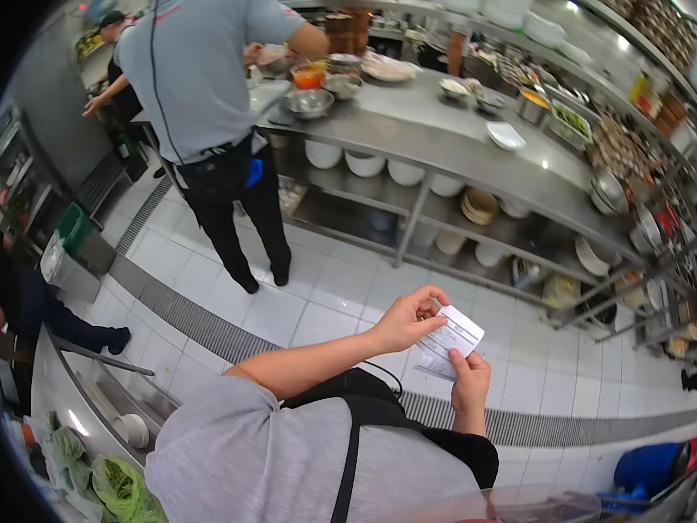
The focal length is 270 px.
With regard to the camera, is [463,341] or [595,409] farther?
[595,409]

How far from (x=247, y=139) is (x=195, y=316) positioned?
119.4 cm

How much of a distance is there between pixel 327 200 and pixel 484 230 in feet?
3.427

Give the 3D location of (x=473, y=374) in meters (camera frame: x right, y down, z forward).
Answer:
(0.174, 0.163, 0.329)

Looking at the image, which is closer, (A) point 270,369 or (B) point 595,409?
(A) point 270,369

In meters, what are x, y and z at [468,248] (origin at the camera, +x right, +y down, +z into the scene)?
(0.655, -0.069, 1.371)

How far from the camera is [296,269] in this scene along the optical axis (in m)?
1.594

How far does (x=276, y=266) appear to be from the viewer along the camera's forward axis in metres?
1.442

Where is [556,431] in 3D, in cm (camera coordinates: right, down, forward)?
(127.6, 111.0, 105.5)

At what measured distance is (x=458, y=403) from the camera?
0.340m

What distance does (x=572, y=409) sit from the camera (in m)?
1.111

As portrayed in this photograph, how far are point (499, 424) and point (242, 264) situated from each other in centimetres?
172.3

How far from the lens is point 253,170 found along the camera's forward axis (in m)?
0.764

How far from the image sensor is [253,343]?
4.686 feet

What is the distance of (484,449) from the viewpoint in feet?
0.755

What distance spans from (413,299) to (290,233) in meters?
1.412

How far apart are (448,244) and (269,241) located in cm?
91.8

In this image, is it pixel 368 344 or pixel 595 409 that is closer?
pixel 368 344

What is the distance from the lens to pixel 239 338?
143.7 centimetres

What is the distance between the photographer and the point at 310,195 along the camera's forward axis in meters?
1.899

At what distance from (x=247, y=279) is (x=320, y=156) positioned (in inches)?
31.18
